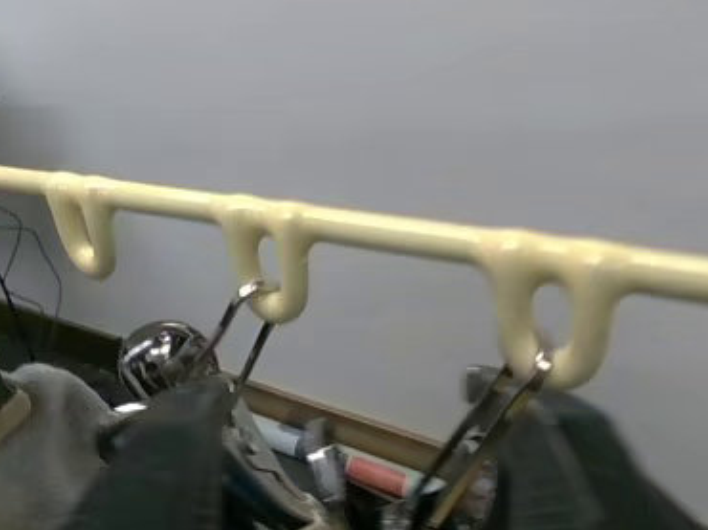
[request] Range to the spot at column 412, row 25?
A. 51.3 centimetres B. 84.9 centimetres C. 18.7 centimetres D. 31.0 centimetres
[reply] B
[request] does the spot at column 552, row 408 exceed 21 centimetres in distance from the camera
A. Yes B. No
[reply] B
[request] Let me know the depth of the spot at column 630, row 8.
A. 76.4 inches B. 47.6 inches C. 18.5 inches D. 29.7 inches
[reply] D
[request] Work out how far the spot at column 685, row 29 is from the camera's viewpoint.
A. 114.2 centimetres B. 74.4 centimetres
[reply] B
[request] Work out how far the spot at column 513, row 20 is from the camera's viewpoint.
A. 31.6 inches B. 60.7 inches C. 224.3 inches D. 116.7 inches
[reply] A
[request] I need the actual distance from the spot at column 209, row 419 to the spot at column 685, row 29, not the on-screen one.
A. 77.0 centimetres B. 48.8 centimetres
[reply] A
